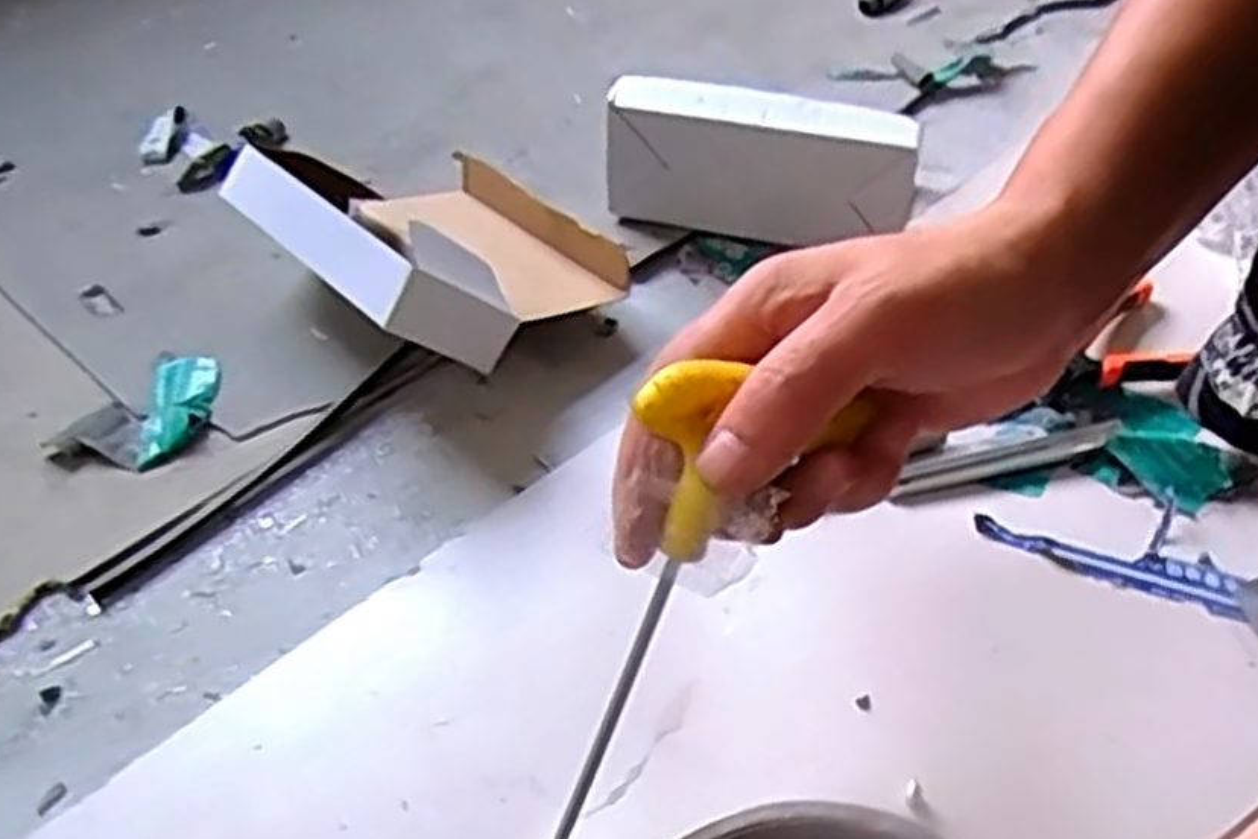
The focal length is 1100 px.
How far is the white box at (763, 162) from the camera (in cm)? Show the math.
Edges: (605, 145), (916, 191)
Physical size ≈ 22.8 cm
Size in pixels = √((916 − 605)² + (191 − 145)²) = 314 px
Depth = focal length × physical size / size in pixels = 1100 × 22.8 / 314 = 79.9 cm
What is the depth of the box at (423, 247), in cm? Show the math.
Edges: (219, 185), (629, 283)
Physical size ≈ 28.7 cm
Size in pixels = √((629 − 219)² + (283 − 185)²) = 422 px
Depth = focal length × physical size / size in pixels = 1100 × 28.7 / 422 = 74.8 cm
